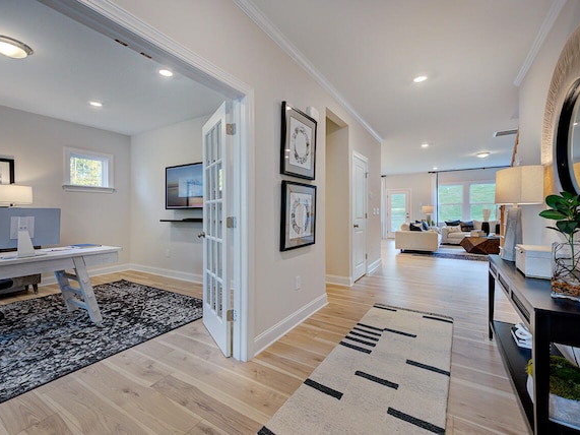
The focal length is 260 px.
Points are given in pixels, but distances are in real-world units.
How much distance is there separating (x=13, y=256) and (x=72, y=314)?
2.92 feet

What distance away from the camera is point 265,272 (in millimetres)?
2108

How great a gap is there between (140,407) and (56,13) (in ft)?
9.00

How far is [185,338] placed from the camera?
2.24m

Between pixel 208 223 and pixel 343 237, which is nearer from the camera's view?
pixel 208 223

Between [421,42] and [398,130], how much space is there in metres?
2.72

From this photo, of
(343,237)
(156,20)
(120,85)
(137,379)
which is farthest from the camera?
(343,237)

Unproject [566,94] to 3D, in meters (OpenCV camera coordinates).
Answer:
(1.75, -0.78, 1.74)

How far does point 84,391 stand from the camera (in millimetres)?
1564

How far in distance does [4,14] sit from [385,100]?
377cm

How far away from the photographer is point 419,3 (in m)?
1.92

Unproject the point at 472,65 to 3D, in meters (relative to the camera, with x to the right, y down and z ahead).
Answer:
(1.86, -1.55, 2.77)

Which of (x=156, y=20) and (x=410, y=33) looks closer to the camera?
(x=156, y=20)

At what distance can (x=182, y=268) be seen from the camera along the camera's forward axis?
424cm

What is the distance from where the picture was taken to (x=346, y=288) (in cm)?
379

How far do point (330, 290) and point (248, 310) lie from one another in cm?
199

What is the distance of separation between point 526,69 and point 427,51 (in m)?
1.15

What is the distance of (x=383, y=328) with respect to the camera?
2.49m

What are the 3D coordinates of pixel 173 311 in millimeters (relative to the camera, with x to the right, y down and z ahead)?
(-1279, 1025, 2845)

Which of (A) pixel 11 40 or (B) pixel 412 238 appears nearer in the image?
(A) pixel 11 40

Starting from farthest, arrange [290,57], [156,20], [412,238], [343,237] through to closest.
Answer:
[412,238]
[343,237]
[290,57]
[156,20]

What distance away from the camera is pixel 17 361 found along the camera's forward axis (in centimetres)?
186

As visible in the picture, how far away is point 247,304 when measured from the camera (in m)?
1.91
